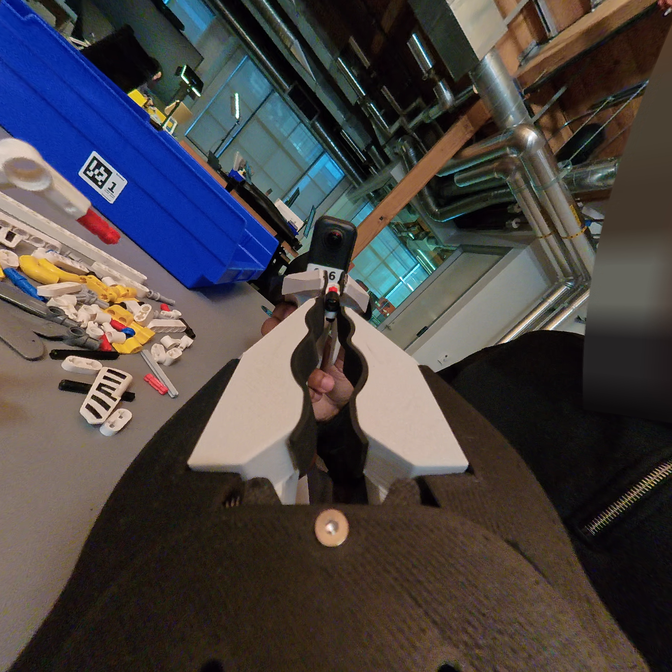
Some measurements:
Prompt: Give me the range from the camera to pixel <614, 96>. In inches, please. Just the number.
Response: 86.8

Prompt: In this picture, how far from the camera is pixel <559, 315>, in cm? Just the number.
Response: 265.7

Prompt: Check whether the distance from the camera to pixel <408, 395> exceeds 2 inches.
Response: yes

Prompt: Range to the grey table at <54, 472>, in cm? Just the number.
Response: 10.5

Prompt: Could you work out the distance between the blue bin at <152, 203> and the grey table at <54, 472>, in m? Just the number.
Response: 0.279

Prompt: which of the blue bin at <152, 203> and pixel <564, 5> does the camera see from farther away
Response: pixel <564, 5>

